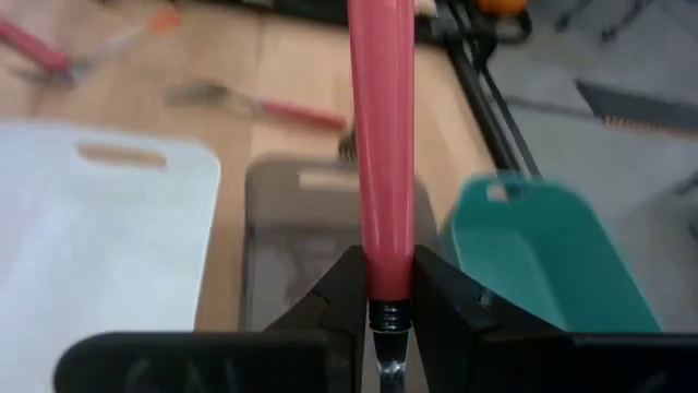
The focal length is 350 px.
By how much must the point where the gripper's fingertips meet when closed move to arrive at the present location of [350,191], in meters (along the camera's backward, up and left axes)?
(-0.187, 0.023, 0.011)

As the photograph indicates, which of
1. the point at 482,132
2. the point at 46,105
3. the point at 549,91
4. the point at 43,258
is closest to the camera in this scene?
the point at 43,258

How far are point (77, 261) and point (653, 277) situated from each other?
7.340 ft

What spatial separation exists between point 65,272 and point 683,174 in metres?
3.14

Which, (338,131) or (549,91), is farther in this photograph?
(549,91)

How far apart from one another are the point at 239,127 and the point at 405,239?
316 mm

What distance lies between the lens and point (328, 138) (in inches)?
15.63

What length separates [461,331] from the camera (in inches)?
2.50

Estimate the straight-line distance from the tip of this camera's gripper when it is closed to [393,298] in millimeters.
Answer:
17

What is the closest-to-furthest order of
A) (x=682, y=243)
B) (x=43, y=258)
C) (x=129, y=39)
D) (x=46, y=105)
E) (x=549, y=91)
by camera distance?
(x=43, y=258)
(x=46, y=105)
(x=129, y=39)
(x=682, y=243)
(x=549, y=91)

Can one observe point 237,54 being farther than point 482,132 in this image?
No

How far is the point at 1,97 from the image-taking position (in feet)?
1.02

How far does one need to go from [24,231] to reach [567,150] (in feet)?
7.88

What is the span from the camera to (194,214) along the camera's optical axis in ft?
0.94

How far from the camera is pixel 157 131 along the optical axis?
13.29 inches

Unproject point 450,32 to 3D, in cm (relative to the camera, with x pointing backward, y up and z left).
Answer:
(-56.3, 26.4, -16.0)

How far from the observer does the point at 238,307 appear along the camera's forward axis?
27.2 cm

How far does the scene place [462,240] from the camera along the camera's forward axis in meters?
0.36

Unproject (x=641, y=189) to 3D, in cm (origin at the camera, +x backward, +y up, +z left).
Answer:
(-207.9, 4.6, -172.8)

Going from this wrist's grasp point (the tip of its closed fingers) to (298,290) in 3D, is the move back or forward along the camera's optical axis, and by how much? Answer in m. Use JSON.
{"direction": "forward", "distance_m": 0.182}

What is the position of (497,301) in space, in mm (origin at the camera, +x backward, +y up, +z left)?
(-69, -20, -29)

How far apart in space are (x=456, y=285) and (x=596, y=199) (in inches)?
88.85

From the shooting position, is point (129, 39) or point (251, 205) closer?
point (251, 205)

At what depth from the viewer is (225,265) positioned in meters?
0.29

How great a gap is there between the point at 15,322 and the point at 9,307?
0.01 meters

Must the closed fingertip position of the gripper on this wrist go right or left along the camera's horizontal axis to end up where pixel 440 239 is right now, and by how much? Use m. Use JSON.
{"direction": "right", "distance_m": 0.070}

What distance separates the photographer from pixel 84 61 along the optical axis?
0.36m
